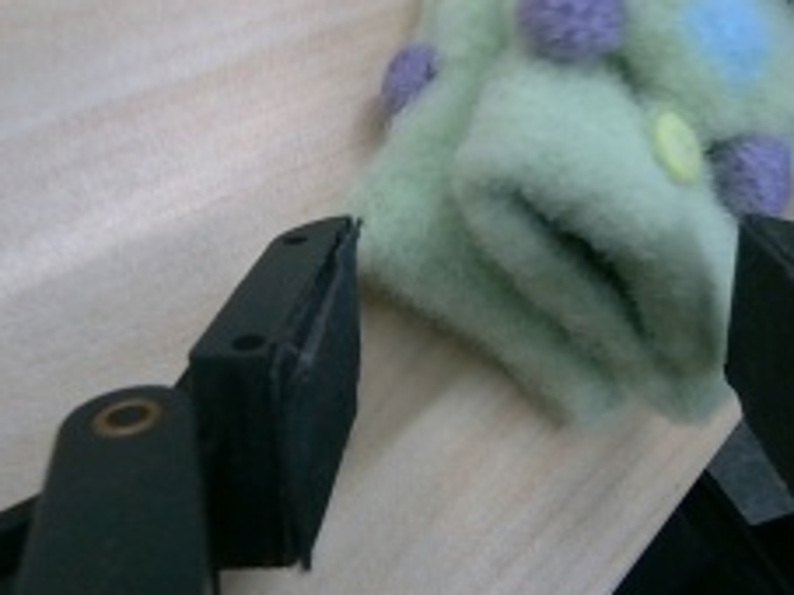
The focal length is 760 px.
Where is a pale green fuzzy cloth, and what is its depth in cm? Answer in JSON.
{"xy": [543, 204], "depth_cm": 10.8}
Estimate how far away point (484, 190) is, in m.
0.108
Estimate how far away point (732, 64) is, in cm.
11.9
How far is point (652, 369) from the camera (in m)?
0.119
